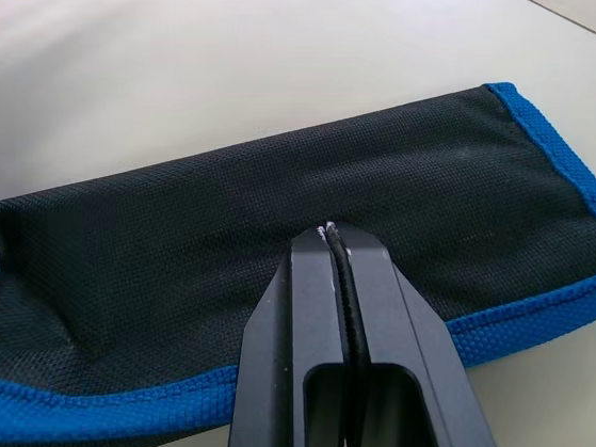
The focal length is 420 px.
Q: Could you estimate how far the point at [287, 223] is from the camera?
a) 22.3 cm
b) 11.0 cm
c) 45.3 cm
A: b)
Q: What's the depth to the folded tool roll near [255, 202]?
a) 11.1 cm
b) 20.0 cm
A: a)
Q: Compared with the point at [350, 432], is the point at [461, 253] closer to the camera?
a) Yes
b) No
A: b)
